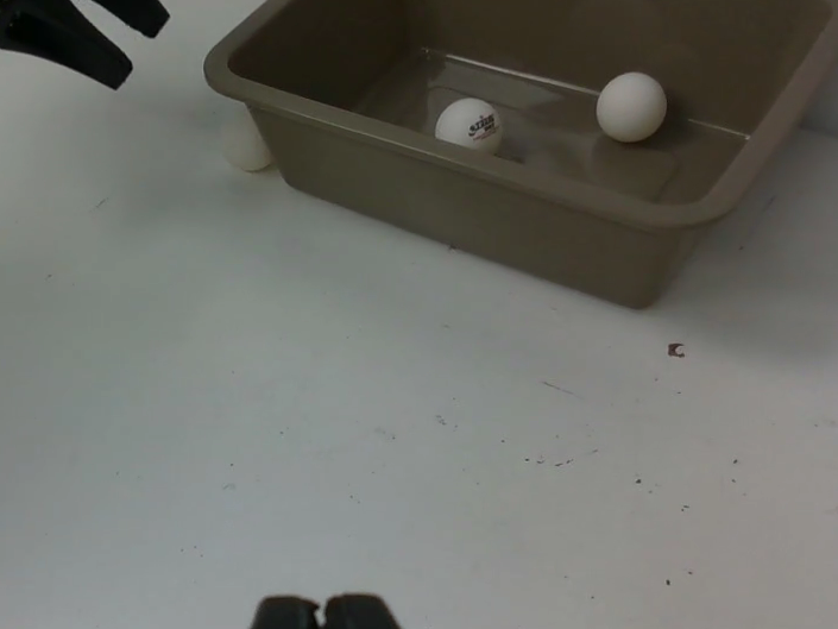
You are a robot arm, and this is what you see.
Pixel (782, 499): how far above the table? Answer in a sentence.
Its height is 0 millimetres.
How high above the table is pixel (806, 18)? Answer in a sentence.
It's 81 millimetres up.
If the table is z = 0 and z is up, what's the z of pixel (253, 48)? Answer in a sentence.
Its height is 83 millimetres.
